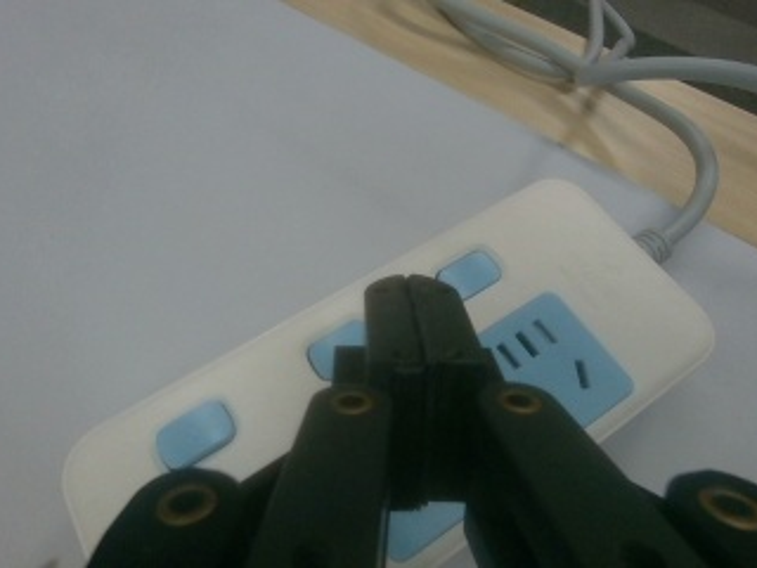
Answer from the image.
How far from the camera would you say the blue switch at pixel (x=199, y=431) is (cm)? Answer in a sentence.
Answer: I'd estimate 12.6 cm.
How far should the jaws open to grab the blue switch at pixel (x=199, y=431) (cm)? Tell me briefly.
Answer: roughly 1.2 cm
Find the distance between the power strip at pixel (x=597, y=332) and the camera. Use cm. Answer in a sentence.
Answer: The power strip at pixel (x=597, y=332) sits about 14.0 cm away.
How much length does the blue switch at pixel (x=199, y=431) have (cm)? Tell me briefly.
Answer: 1.9 cm.
